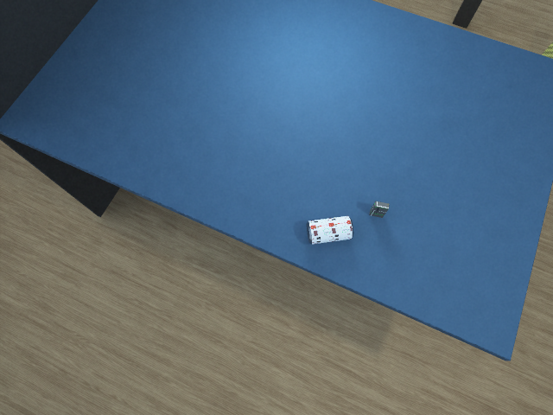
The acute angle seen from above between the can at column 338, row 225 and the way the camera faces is 84 degrees.
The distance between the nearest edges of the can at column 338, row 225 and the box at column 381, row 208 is 2.7 inches.
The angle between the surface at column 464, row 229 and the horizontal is 0 degrees.
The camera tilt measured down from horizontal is 69 degrees.
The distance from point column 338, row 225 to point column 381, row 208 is 5.2 inches.
